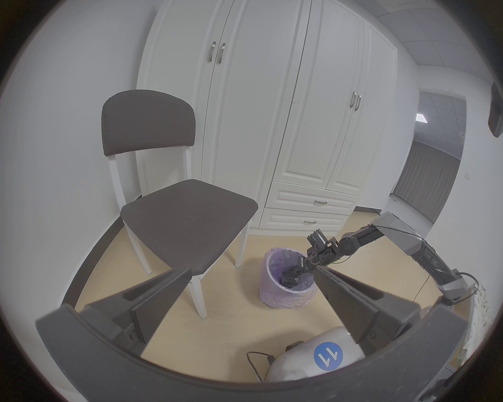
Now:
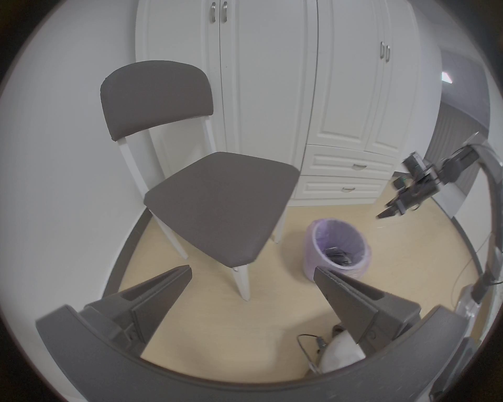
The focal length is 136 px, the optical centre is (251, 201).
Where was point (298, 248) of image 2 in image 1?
[257, 274]
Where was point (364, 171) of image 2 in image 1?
[325, 207]
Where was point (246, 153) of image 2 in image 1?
[218, 183]
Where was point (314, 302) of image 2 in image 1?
[269, 324]
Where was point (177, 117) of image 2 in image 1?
[161, 144]
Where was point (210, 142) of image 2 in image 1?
[187, 169]
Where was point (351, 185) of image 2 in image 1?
[312, 219]
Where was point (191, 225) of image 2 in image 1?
[158, 239]
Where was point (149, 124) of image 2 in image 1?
[138, 146]
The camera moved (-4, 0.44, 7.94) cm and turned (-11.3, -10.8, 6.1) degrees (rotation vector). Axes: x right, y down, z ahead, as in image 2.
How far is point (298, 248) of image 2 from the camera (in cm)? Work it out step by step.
Match in image 1: (257, 274)
Lens distortion: too large to triangulate
Estimated depth ≈ 68.2 cm
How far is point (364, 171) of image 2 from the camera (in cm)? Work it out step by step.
Match in image 1: (325, 207)
Lens distortion: too large to triangulate
Estimated depth ≈ 72.5 cm
